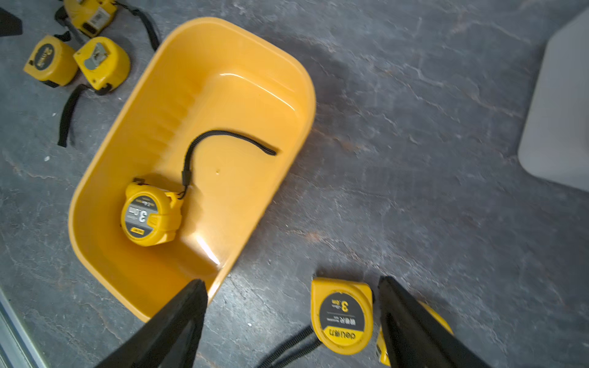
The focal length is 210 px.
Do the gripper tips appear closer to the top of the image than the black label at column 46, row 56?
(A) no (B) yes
A
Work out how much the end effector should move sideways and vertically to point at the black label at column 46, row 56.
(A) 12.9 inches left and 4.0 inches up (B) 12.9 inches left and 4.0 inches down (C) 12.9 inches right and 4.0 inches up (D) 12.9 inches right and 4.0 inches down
A
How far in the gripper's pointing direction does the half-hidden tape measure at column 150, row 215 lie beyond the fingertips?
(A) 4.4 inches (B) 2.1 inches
A
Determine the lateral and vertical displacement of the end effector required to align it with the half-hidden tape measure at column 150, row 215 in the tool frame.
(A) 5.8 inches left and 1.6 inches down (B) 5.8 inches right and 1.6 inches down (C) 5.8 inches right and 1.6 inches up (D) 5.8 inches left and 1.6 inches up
A
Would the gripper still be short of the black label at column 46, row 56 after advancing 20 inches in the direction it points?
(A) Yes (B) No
B
